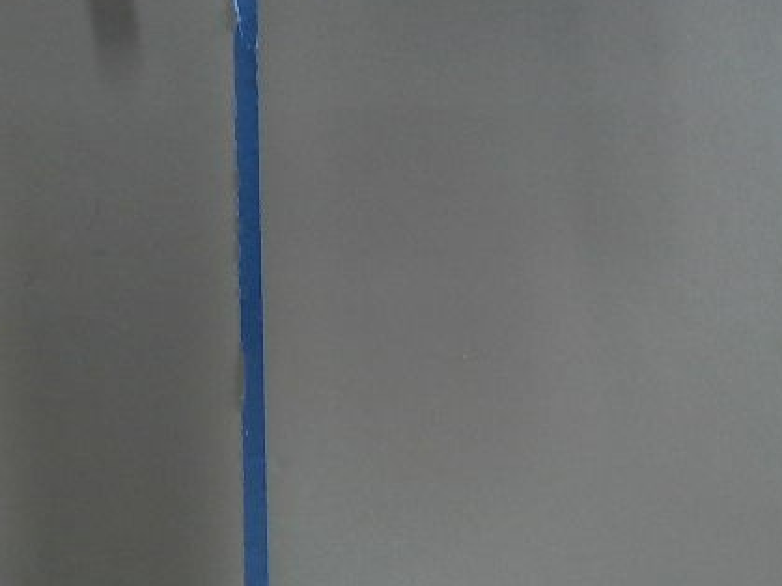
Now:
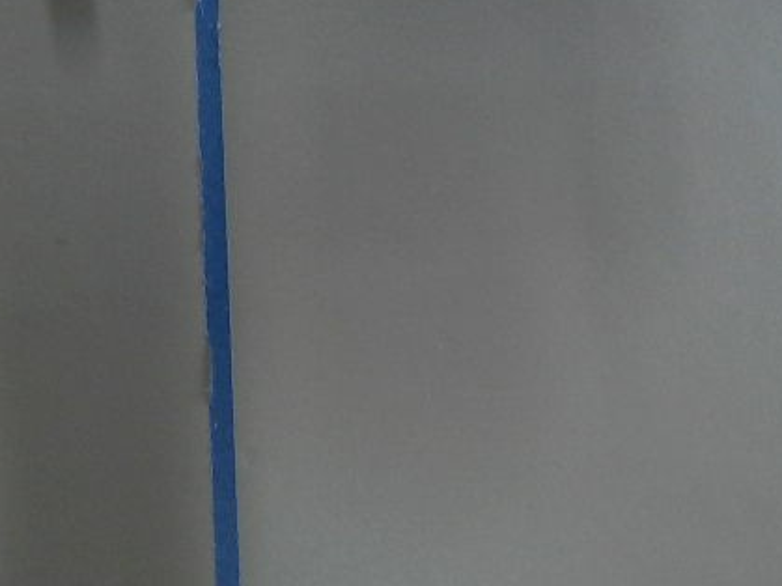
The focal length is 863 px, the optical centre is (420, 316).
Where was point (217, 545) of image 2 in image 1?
[247, 549]
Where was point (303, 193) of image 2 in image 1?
[335, 208]
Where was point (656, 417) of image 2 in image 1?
[674, 429]
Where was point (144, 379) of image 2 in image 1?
[179, 387]
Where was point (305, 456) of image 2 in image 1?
[333, 463]
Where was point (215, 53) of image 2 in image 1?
[253, 72]
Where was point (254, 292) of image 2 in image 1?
[287, 303]
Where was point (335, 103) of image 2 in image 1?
[367, 122]
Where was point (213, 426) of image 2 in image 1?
[245, 433]
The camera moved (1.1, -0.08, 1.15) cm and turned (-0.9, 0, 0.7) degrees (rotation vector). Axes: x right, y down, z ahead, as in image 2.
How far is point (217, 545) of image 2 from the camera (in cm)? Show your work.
Match in image 1: (247, 549)
Lens distortion: small
Corrected for the turn = (247, 549) rotated by (0.9, 0, -0.7) degrees = (250, 537)
Disparity in x = 250 - 217 = 33 px
Pixels from centre = 250 - 420 = -170 px
Depth = (focal length * move right - pixels from centre * move ahead) / disparity = (863 * 1.1 - (-170) * 1.15) / 33 = (949.3 - (-195.5)) / 33 = 1144.8 / 33 = 34.7 cm
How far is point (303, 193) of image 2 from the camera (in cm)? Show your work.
Match in image 1: (335, 208)
Lens distortion: small
Corrected for the turn = (335, 208) rotated by (0.9, 0, -0.7) degrees = (333, 195)
Disparity in x = 333 - 303 = 30 px
Pixels from centre = 333 - 420 = -87 px
Depth = (focal length * move right - pixels from centre * move ahead) / disparity = (863 * 1.1 - (-87) * 1.15) / 30 = (949.3 - (-100.05)) / 30 = 1049.35 / 30 = 35.0 cm
